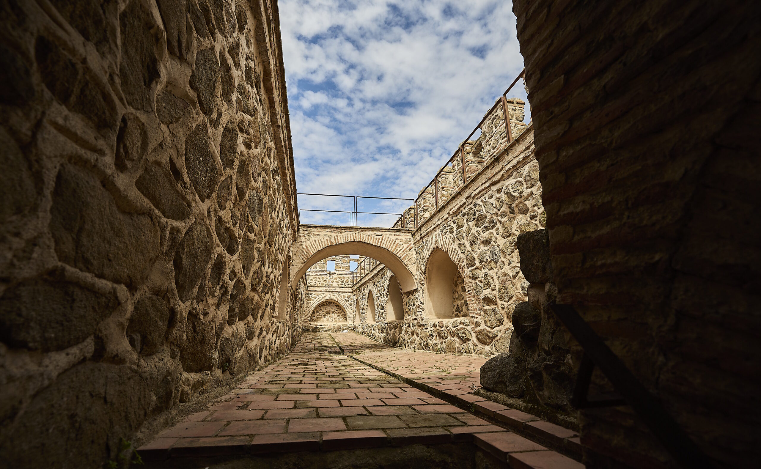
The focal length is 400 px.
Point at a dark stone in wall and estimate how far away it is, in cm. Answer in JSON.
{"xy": [99, 230], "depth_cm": 123.4}
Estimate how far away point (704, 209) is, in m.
1.140
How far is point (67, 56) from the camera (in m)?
1.111
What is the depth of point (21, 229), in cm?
103.3
